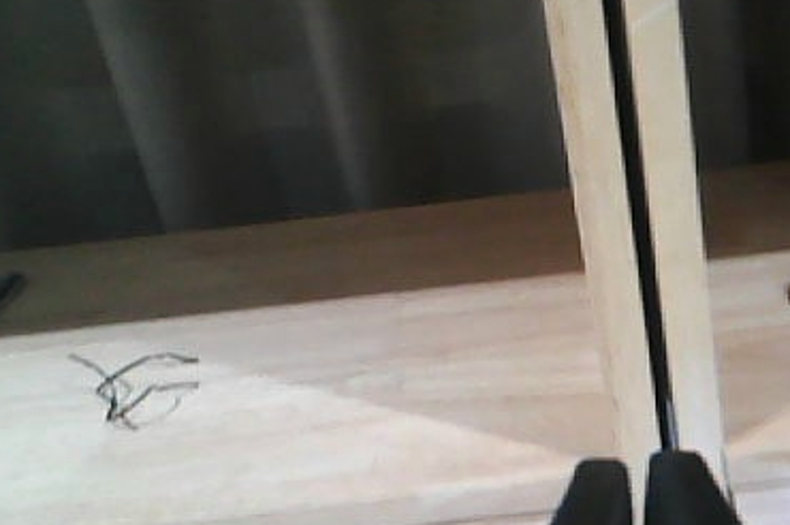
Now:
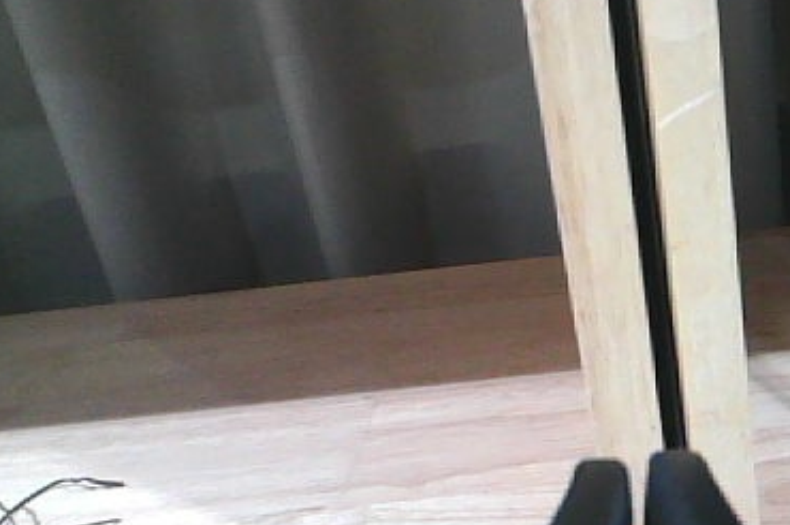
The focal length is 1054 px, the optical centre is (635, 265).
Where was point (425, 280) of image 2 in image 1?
[441, 213]
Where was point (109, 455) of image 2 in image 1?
[183, 341]
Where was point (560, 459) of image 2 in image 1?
[561, 333]
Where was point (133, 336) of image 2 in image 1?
[191, 258]
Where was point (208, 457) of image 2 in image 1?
[267, 341]
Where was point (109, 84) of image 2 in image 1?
[164, 46]
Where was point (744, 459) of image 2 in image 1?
[699, 293]
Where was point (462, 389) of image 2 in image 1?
[476, 289]
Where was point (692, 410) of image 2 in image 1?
[660, 252]
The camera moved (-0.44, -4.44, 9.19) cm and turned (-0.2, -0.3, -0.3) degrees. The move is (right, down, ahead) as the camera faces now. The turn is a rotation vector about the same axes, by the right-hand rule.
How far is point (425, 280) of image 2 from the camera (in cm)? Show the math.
In image 1: (441, 213)
Lens distortion: small
With the camera's turn undone = (441, 213) rotated by (0.2, 0.3, 0.3) degrees = (447, 208)
Parallax in y = 208 - 280 = -72 px
Pixels from centre = 208 - 265 = -57 px
Depth = (focal length · move down - pixels from centre · move ahead) / parallax = (1054 · (-4.44) - (-57) · 9.19) / (-72) = (-4679.76 - (-523.83)) / (-72) = -4155.93 / (-72) = 57.7 cm
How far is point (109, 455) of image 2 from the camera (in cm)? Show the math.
In image 1: (183, 341)
Lens distortion: small
With the camera's turn undone = (183, 341) rotated by (0.2, 0.3, 0.3) degrees = (189, 335)
Parallax in y = 335 - 455 = -120 px
Pixels from centre = 335 - 265 = 70 px
Depth = (focal length · move down - pixels from centre · move ahead) / parallax = (1054 · (-4.44) - 70 · 9.19) / (-120) = (-4679.76 - 643.3) / (-120) = -5323.06 / (-120) = 44.4 cm
